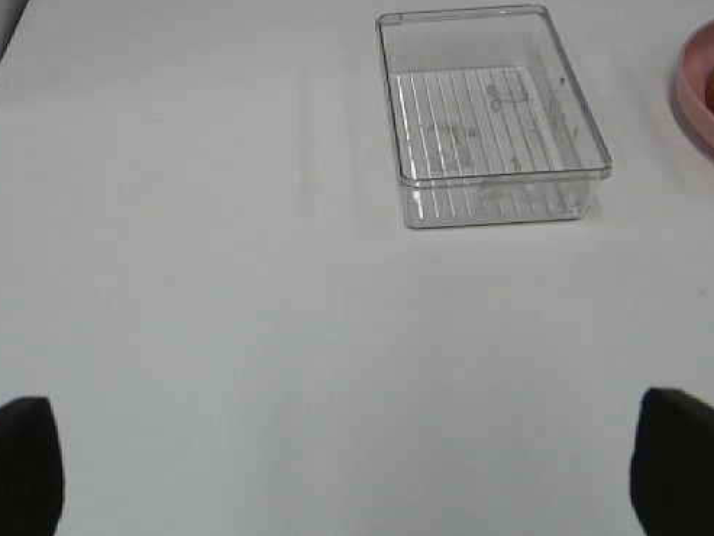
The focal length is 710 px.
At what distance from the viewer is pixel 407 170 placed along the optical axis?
50.1cm

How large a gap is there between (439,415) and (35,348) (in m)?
0.236

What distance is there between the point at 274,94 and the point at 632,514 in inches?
15.33

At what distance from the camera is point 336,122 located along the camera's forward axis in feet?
1.789

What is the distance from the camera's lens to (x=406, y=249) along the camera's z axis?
0.465 m

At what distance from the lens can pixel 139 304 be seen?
438 mm

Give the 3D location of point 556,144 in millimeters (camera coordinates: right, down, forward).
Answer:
(147, -91, 528)

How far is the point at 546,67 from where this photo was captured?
1.780 feet

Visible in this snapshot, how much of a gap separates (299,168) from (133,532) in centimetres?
26.6

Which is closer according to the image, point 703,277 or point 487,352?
point 487,352

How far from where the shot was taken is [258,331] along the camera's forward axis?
0.425 metres

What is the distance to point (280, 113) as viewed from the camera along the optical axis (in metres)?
0.552

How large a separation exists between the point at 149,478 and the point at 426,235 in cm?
22.5

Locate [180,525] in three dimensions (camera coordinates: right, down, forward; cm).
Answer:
(-8.7, 12.6, 35.4)

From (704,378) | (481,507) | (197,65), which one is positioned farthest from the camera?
(197,65)

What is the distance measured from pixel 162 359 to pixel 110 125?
22.2cm

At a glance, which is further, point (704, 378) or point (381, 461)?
point (704, 378)

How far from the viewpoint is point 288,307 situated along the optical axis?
1.429 feet

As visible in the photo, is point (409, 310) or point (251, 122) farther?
point (251, 122)

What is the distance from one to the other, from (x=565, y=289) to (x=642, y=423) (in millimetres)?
335

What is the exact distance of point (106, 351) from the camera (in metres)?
0.417

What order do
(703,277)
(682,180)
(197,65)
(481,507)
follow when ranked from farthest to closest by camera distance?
(197,65), (682,180), (703,277), (481,507)

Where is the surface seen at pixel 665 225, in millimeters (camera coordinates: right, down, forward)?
(203, -28, 477)
